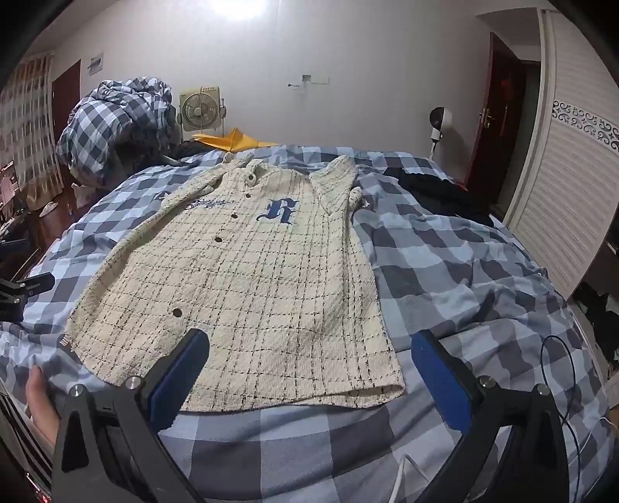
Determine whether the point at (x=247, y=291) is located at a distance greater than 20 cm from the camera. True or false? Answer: True
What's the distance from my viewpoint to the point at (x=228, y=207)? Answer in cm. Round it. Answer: 57 cm
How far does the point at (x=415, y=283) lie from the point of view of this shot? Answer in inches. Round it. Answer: 17 in
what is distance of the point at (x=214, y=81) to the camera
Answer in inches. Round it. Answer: 63 in
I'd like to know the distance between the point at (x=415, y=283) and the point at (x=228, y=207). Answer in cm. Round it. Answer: 47 cm
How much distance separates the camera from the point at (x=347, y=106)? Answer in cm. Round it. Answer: 185 cm
